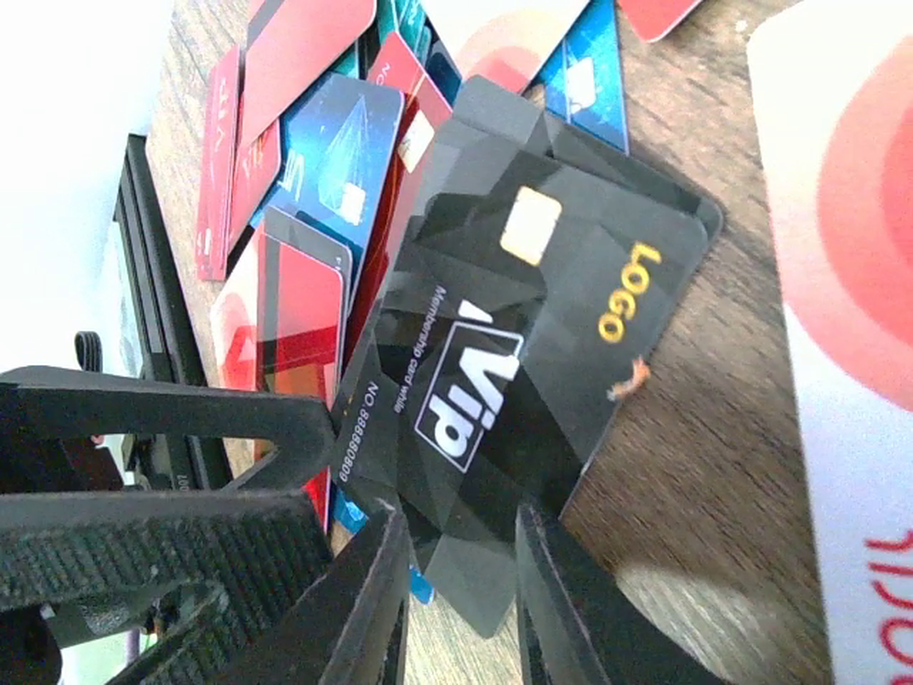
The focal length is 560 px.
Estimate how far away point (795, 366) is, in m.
0.07
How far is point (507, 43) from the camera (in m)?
0.10
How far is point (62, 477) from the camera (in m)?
0.13
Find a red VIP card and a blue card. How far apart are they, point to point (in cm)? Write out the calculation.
Red VIP card: pixel (220, 134), depth ≈ 22.7 cm
Blue card: pixel (581, 74), depth ≈ 9.2 cm
Gap in the image plane ≈ 12.4 cm
Depth gap = 22.7 − 9.2 = 13.5 cm
Distance = √(gap in the image plane² + depth gap²) = √(12.4² + 13.5²) = 18.3 cm
